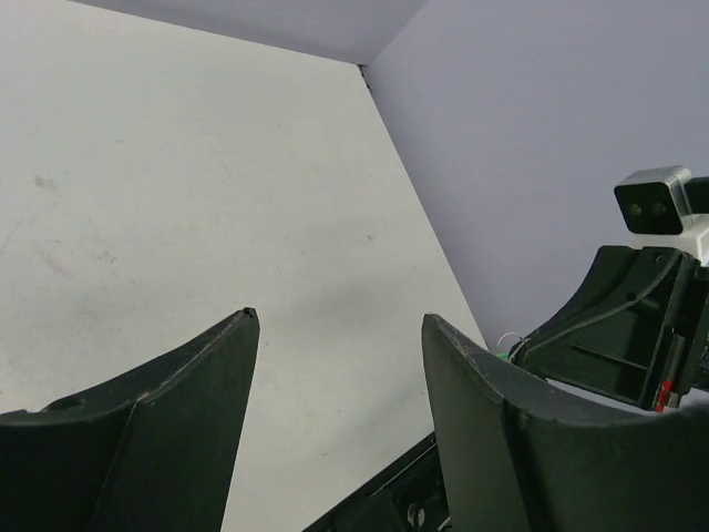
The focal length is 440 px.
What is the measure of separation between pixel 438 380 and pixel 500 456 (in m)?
0.051

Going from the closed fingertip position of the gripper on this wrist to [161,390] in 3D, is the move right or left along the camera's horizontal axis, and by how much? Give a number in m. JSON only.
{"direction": "left", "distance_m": 0.031}

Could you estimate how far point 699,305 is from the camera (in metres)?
0.259

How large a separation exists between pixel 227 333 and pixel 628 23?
772 mm

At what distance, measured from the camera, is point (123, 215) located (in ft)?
1.586

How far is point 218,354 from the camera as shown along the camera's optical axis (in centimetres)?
11.0

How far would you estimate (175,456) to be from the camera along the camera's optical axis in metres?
0.084

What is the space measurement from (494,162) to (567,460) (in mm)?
822

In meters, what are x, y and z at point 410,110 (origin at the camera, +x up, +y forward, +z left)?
(0.336, 0.908, -0.122)

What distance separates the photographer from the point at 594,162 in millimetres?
690

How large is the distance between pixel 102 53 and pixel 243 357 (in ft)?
1.901

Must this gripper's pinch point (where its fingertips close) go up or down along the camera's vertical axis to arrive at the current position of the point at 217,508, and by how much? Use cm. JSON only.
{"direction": "down", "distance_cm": 4.3}

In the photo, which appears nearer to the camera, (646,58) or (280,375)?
(280,375)

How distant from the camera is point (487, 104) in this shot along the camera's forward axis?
79.3 cm

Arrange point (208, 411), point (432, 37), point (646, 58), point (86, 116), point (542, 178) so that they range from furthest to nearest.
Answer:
point (432, 37)
point (542, 178)
point (646, 58)
point (86, 116)
point (208, 411)

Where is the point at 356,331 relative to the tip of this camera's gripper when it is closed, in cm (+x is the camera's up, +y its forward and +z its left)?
(-7.1, 48.4, -1.1)

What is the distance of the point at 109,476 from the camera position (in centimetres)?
6.2

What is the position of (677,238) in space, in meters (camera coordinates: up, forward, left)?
(0.021, 0.287, -0.217)

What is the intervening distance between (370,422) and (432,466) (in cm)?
11.5

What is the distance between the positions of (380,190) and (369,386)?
364 mm

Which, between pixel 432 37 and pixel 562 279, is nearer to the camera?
pixel 562 279

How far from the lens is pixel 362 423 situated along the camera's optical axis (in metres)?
0.579

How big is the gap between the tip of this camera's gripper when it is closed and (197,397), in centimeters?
6.2

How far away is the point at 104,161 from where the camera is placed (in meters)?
0.493

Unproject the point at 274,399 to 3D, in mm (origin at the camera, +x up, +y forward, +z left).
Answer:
(-152, 513, 92)

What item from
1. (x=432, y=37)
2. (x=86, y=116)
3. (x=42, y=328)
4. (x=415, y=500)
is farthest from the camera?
(x=432, y=37)
